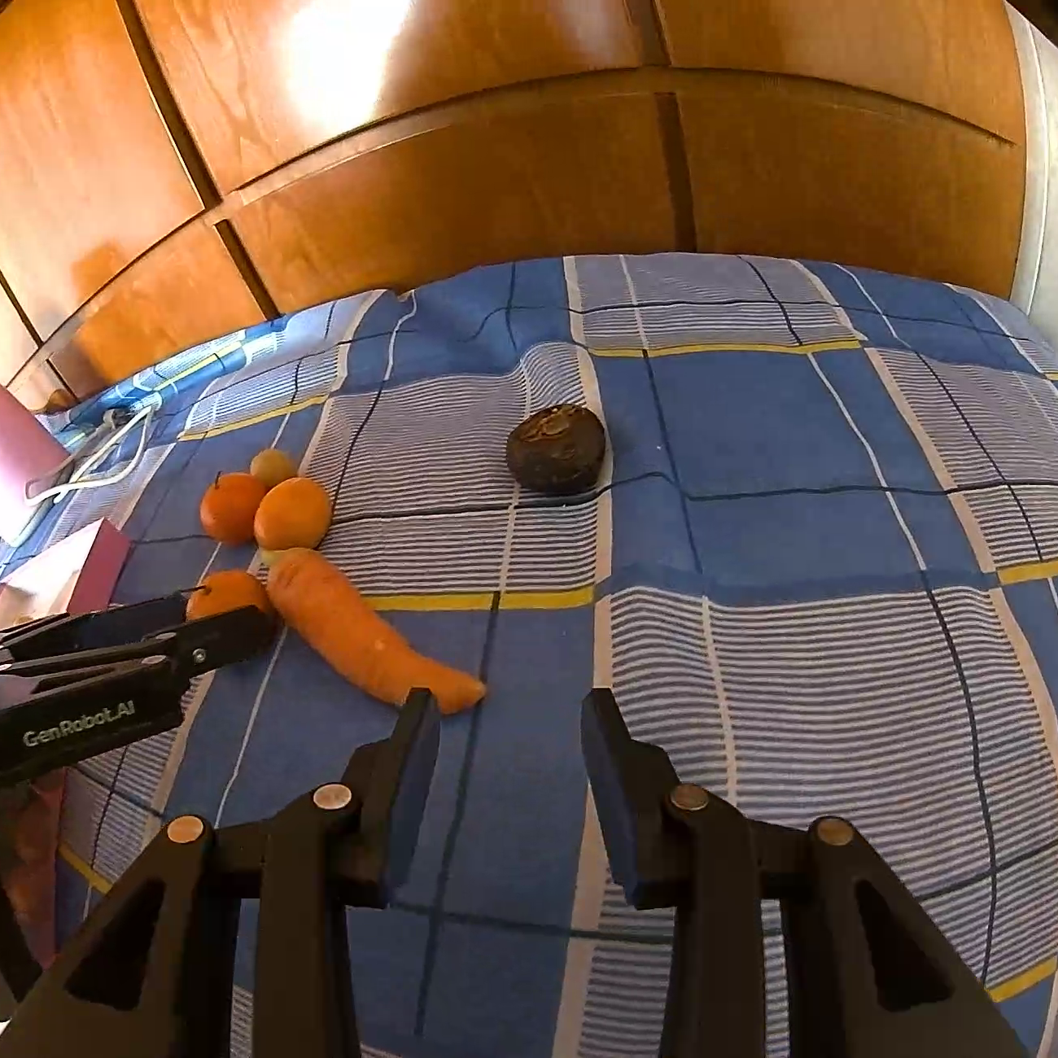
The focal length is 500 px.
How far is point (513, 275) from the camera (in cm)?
32.0
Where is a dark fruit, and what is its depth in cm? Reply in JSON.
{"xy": [557, 450], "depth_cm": 19.6}
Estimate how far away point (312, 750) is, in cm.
16.2
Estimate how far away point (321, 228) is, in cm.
34.2
